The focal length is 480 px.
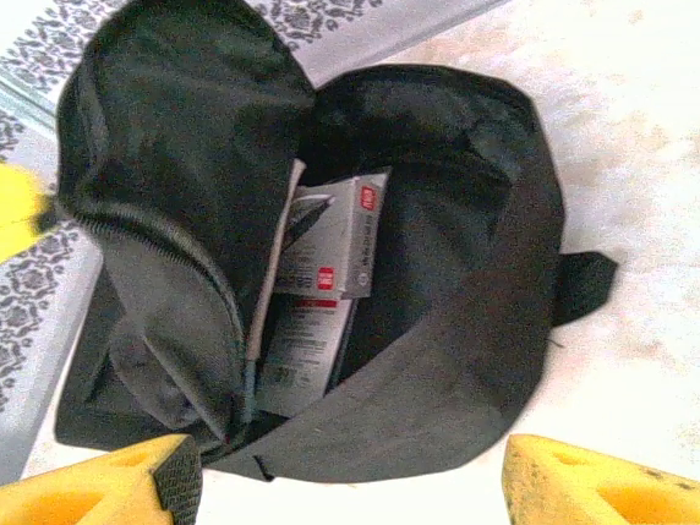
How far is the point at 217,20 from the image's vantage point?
0.903 feet

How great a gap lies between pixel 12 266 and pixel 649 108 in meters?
0.796

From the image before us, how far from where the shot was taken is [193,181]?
0.256 m

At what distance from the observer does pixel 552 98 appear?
1.243 feet

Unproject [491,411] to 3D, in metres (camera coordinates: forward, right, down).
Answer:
(0.258, 0.076, 0.081)

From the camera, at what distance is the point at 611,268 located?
289 millimetres

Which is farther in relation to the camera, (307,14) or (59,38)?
(59,38)

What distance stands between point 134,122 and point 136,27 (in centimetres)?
5.2

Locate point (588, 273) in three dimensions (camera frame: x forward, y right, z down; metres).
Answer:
(0.294, 0.146, 0.007)

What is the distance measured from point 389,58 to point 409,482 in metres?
0.431

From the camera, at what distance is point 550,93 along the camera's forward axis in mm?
381

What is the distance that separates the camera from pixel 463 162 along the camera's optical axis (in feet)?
1.213

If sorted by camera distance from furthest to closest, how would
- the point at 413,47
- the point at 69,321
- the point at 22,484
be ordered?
the point at 69,321 → the point at 413,47 → the point at 22,484

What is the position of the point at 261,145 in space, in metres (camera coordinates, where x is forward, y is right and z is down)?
(0.295, -0.054, -0.071)

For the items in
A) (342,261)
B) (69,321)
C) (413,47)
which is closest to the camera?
(342,261)

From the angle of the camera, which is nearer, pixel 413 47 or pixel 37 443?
pixel 413 47

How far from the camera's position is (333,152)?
16.56 inches

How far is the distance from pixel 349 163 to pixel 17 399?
0.600 meters

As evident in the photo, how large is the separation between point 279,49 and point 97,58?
11.0 cm

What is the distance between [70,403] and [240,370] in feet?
0.733

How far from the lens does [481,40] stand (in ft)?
1.498

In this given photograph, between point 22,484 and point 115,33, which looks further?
point 115,33

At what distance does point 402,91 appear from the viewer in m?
0.358
